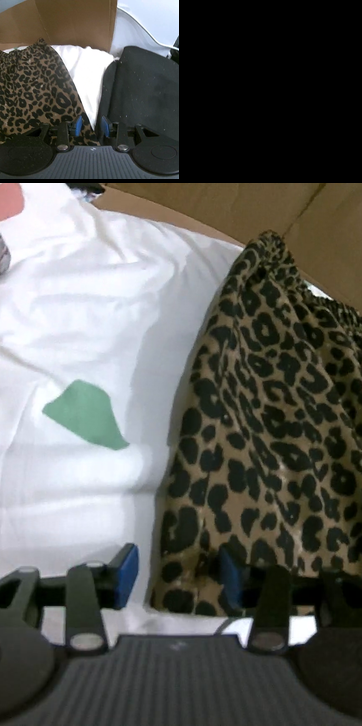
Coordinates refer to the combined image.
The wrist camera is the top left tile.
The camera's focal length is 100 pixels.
how far is pixel [97, 60] from the black cushion at [147, 88] in real life
No need to be exact.
137 millimeters
how far is pixel [65, 34] from pixel [142, 102] in real life
No need to be exact.
285 millimeters
how far is pixel [27, 49] from pixel [16, 107] in real life
No need to be exact.
210 millimeters
how far is pixel [128, 47] from pixel [94, 110] in real life
No need to be exact.
204 millimeters
Depth estimate for the black cushion at [147, 88], please. No need to be exact.
186 millimeters
Depth reading at pixel [16, 107]? No need to be exact.
196 millimeters
Which is nearer to us in this shot, pixel [94, 110] or pixel [27, 49]?
Pixel [94, 110]
